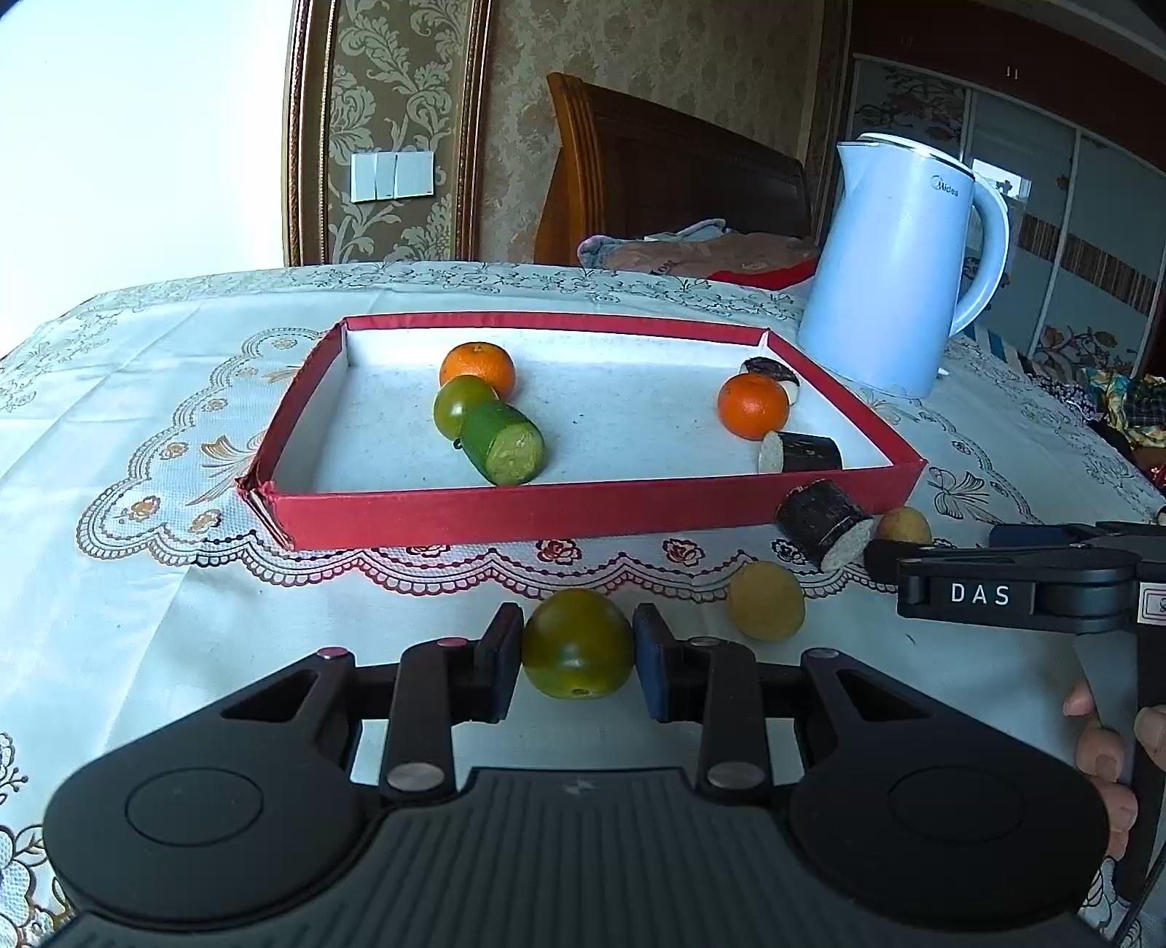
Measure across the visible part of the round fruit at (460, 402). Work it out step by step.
Real size: about 3.3 cm
Edge pixels: (436, 427), (483, 380)
Size in pixels = sqrt((483 - 436)^2 + (427 - 380)^2) = 66 px
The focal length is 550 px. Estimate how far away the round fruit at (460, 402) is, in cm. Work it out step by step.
Depth = focal length * real size / size in pixels = 550 * 3.3 / 66 = 27.5 cm
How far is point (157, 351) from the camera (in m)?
0.353
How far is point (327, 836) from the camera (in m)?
0.046
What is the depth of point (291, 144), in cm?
65.7
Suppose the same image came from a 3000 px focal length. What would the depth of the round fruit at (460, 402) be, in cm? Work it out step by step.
Depth = focal length * real size / size in pixels = 3000 * 3.3 / 66 = 150.0 cm
